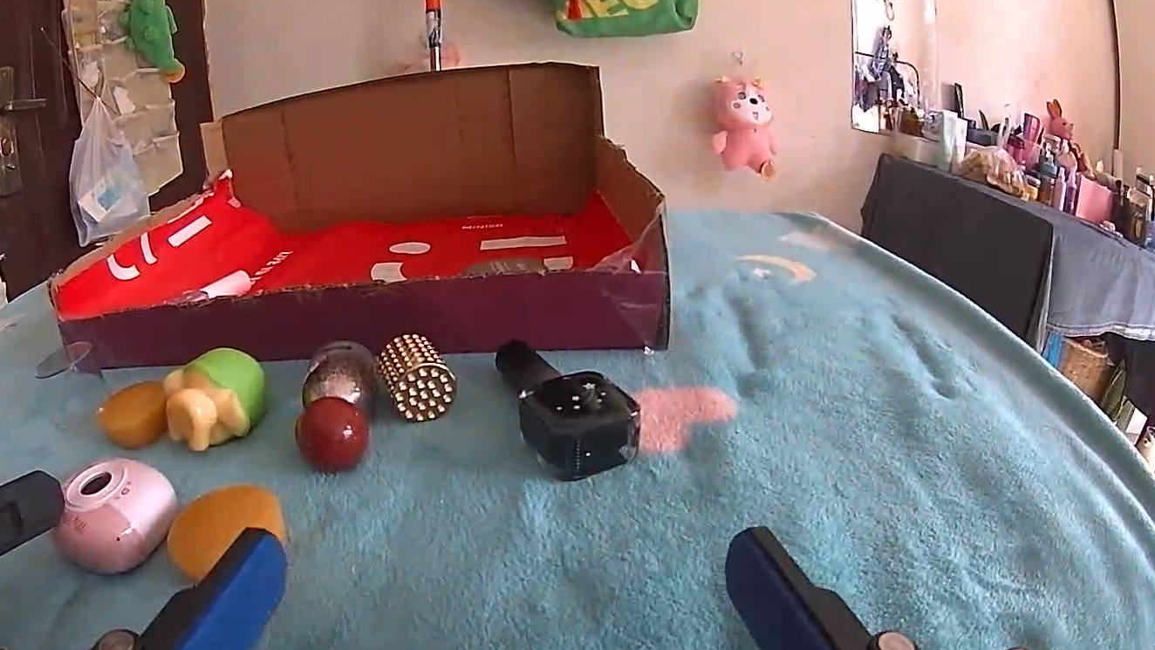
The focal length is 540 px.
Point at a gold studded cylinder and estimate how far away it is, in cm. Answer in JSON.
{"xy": [422, 385], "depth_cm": 20.1}
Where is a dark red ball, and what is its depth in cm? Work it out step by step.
Position in the image: (330, 433)
Edges: (331, 397), (331, 472)
Span in pixels = 472 − 397 = 75 px
True span ≈ 2.6 cm
Distance = focal length × true span ÷ span in pixels = 540 × 2.6 ÷ 75 = 18.7 cm
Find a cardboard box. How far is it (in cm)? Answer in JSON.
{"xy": [509, 137], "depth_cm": 43.0}
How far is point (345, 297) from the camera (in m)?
0.228
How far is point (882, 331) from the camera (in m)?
0.249
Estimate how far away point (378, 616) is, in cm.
12.7
